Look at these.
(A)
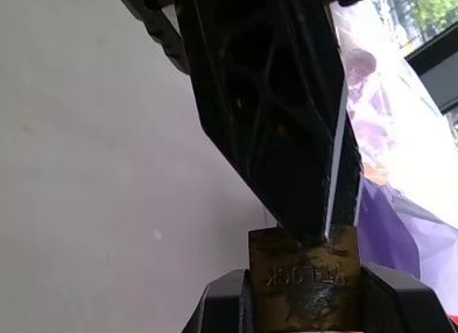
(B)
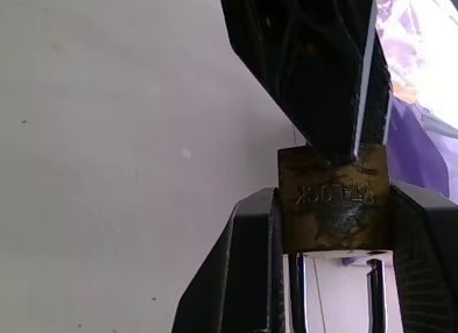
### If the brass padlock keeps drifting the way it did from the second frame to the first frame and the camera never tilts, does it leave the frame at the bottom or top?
Bottom.

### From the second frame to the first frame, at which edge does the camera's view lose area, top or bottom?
Bottom.

